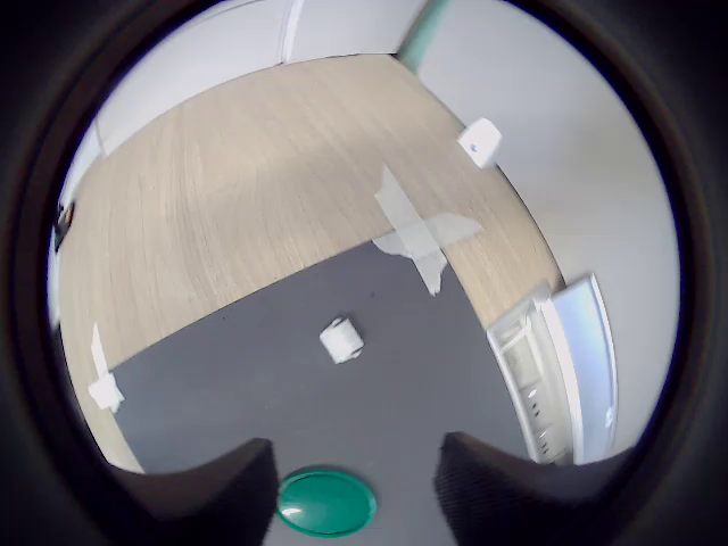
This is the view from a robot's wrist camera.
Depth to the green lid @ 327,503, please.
20 cm
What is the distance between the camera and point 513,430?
25 cm
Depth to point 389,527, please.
20 cm
